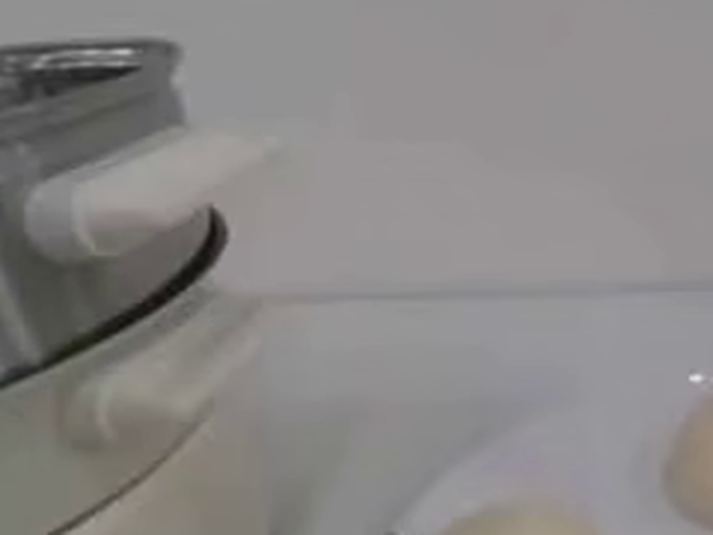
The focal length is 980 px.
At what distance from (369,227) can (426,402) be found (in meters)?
0.198

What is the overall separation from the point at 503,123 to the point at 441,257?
11.2cm

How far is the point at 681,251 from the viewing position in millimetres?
645

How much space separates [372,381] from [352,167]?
0.179 meters

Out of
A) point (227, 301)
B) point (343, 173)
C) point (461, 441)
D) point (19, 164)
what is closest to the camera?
point (19, 164)

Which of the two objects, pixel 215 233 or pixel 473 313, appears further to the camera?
pixel 473 313

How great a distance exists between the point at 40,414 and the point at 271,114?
41.7 cm

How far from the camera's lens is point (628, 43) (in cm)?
60.8

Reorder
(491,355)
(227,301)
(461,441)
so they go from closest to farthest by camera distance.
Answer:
(227,301) < (461,441) < (491,355)

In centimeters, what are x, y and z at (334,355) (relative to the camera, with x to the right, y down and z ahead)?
(-1.2, 5.7, 64.4)

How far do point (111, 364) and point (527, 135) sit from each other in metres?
0.386

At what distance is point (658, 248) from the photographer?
650 millimetres

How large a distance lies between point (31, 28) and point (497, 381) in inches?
16.72

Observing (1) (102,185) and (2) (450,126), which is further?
(2) (450,126)

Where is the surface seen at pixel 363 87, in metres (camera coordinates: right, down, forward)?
(0.008, -0.121, 0.682)

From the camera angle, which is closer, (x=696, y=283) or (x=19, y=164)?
(x=19, y=164)

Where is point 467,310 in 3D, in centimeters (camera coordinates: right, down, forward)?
(7.9, 3.0, 68.2)

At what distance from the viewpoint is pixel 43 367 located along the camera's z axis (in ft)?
1.065

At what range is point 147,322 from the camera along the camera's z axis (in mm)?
355

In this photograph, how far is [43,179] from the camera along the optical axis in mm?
319

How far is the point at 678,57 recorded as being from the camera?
0.598m

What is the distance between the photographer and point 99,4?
726 mm

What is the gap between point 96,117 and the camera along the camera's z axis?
348mm
